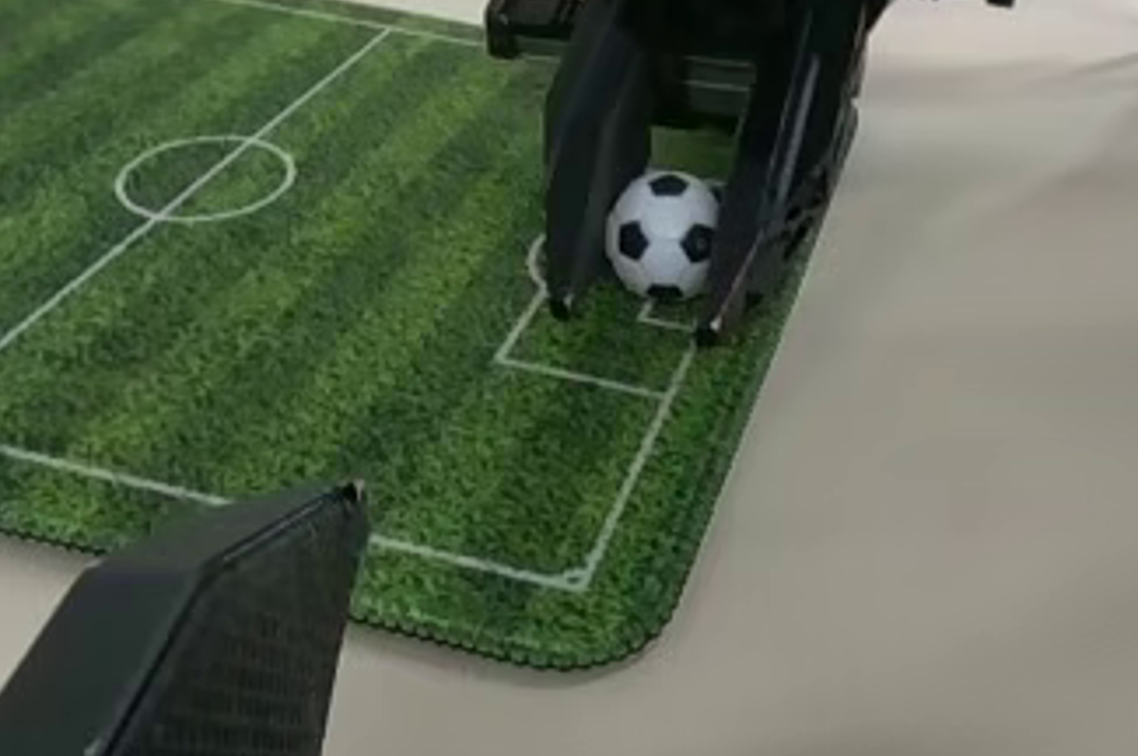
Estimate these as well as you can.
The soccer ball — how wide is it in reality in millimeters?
18mm
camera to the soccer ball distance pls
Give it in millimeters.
240mm
